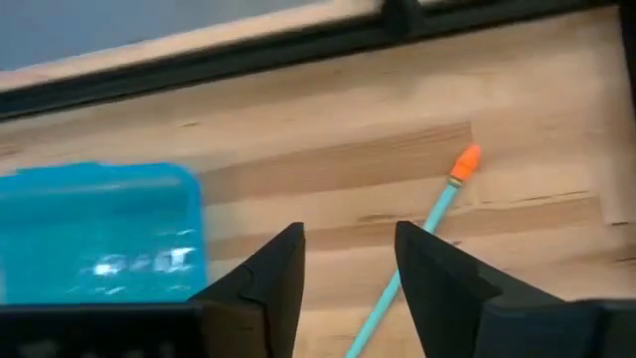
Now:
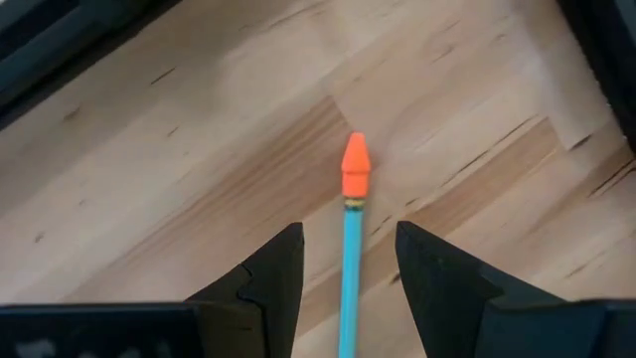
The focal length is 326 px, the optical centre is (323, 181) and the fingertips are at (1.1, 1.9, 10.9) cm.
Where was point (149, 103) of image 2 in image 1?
[375, 82]
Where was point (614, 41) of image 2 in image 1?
out of view
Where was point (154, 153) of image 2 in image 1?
[362, 107]
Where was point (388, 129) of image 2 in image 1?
[493, 154]
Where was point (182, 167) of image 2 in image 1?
[371, 120]
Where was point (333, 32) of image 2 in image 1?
[489, 90]
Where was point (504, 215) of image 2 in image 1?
[543, 242]
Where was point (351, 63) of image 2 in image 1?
[491, 110]
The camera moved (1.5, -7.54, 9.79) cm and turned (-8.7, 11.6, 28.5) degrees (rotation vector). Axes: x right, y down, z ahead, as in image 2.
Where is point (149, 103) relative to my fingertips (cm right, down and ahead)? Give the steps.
Match in image 1: (375, 82)
Lens distortion: small
With the camera's turn undone = (375, 82) rotated by (8.7, -11.6, -28.5) degrees = (243, 29)
Disparity in x = 243 − 149 = 94 px
Pixels from centre = 243 − 323 = -80 px
Depth = (focal length × move right − pixels from centre × move ahead) ÷ disparity = (326 × 1.5 − (-80) × 9.79) ÷ 94 = (489 − (-783.2)) ÷ 94 = 1272.2 ÷ 94 = 13.5 cm
Right of the camera = (x − centre x) × depth ÷ focal length = (149 − 323) × 13.5 ÷ 326 = -7.2 cm
Down from the camera = (y − centre y) × depth ÷ focal length = (103 − 181) × 13.5 ÷ 326 = -3.2 cm
From the fingertips = (right, down, depth) − fingertips = (-7.2, -3.2, 13.5) − (1.1, 1.9, 10.9) = (-8.3, -5.1, 2.6) cm
Between the fingers? no
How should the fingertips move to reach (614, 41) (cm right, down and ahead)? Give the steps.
Match in image 1: out of view, so can't triangulate
Depth by eye ≈ 13.5 cm
Right of the camera ≈ 12.2 cm
Down from the camera ≈ -5.9 cm
From the fingertips = (right, down, depth) − fingertips = (12.2, -5.9, 13.5) − (1.1, 1.9, 10.9) = (11.1, -7.8, 2.6) cm
Between the fingers? no
